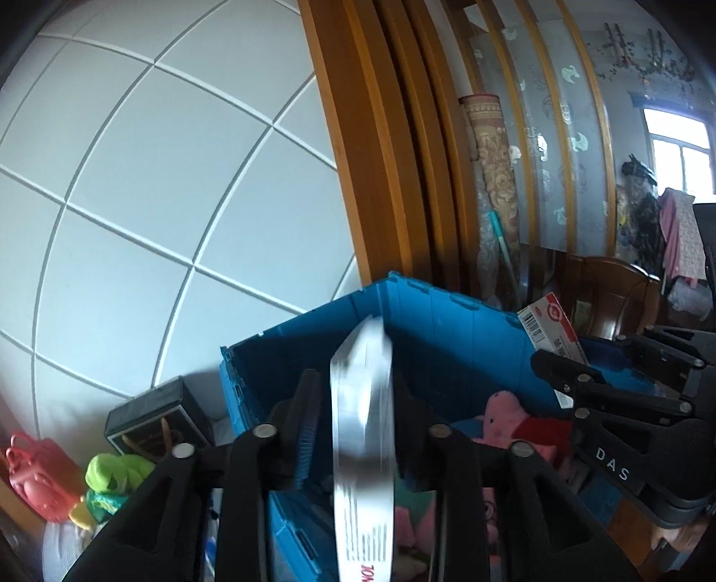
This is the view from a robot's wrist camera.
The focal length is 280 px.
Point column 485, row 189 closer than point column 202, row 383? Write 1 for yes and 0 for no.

0

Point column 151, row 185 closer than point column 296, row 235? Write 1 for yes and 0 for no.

1

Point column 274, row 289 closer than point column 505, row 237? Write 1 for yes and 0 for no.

1

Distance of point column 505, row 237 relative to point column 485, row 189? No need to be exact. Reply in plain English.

The distance is about 218 millimetres.

